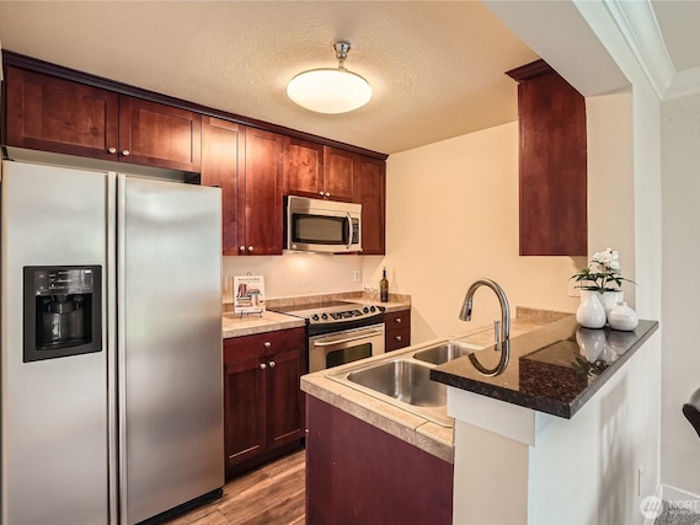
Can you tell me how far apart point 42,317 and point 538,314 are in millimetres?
2798

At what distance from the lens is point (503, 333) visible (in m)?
1.40

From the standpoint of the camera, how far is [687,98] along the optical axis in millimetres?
1906

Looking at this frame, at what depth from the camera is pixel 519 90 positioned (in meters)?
2.03

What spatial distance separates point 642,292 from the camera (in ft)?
5.48

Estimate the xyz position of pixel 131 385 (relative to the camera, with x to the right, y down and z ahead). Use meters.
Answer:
(-1.05, 0.59, 1.86)

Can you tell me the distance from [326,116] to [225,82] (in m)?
0.74

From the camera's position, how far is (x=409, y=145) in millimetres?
3377

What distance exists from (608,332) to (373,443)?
962 mm

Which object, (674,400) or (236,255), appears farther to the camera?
(236,255)

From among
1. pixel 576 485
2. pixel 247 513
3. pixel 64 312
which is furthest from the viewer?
pixel 247 513

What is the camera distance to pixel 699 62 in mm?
1773

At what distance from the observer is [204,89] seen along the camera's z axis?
223cm

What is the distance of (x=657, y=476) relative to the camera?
2.02 meters

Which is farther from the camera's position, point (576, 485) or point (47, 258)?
point (47, 258)

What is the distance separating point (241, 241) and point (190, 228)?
71 cm

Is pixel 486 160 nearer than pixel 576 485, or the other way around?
pixel 576 485

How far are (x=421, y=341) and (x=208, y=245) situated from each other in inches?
82.5

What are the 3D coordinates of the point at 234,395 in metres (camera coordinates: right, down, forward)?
(-0.70, 0.81, 2.34)

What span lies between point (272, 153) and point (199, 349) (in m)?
1.55

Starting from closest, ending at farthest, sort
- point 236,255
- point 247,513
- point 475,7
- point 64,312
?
point 475,7 < point 64,312 < point 247,513 < point 236,255

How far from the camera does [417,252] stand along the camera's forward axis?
346 cm

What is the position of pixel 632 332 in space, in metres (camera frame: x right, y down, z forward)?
(1.05, 0.26, 1.40)
